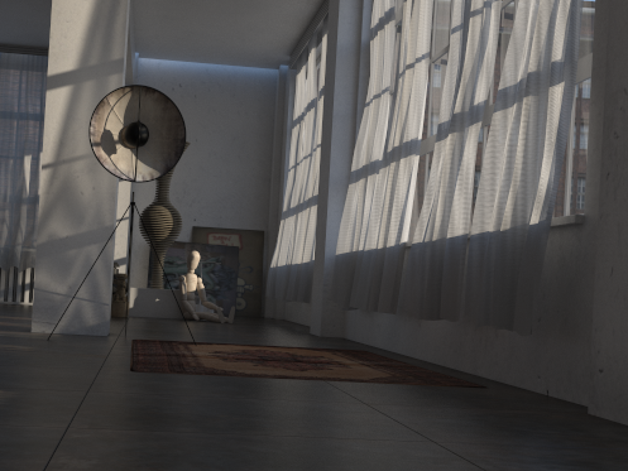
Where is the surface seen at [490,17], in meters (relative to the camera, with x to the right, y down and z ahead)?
(1.05, -1.30, 6.73)

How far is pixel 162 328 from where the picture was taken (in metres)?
10.8

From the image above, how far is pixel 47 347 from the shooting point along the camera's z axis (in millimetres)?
6892

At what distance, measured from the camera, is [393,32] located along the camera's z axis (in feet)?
32.3

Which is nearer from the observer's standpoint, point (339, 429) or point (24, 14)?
point (339, 429)

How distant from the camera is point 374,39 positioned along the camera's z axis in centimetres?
1053

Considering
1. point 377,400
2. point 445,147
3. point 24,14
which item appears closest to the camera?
point 377,400

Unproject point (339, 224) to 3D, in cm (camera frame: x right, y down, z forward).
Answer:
(25, -11, 1122)

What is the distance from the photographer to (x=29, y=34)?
16.4 metres

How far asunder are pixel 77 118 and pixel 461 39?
10.6 feet

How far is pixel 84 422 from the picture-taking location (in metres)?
3.40

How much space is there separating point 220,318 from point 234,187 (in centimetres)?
469

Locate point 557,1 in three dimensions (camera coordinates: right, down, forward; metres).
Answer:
(1.21, -1.16, 5.60)

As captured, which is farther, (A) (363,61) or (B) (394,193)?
(A) (363,61)

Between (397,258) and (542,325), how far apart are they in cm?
265

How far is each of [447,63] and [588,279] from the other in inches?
111

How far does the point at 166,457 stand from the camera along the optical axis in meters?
2.79

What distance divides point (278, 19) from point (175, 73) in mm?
3661

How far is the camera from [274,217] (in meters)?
17.6

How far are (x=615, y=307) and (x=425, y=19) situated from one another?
4.42 meters

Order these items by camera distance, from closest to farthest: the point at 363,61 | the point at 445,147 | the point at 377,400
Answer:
the point at 377,400
the point at 445,147
the point at 363,61

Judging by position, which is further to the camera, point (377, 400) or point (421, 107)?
point (421, 107)

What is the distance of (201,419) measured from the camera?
3633 mm
